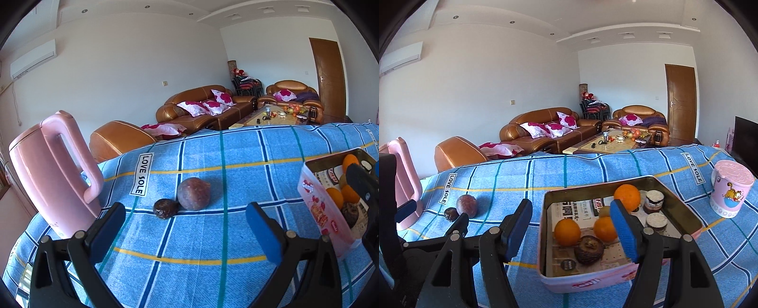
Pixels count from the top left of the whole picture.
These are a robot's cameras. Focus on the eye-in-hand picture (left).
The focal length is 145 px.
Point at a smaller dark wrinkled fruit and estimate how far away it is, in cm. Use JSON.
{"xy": [164, 208], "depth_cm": 20.0}
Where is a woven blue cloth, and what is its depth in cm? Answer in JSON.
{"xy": [213, 232], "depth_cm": 16.8}
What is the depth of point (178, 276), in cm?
12.5
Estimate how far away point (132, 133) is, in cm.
98.3
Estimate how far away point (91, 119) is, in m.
1.688
